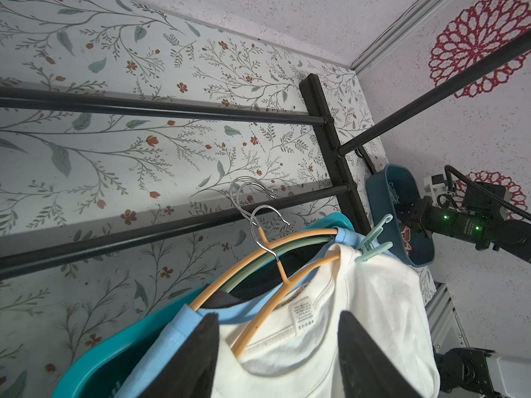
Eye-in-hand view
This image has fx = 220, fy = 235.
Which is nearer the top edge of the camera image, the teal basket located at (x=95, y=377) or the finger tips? The finger tips are nearer the top of the camera image than the teal basket located at (x=95, y=377).
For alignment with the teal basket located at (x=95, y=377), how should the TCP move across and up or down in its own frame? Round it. Move the gripper 0.13 m left and 0.08 m down.
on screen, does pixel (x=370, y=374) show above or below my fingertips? In the image, pixel (x=370, y=374) is below the fingertips.
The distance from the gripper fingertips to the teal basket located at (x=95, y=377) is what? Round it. 0.16 m, roughly.
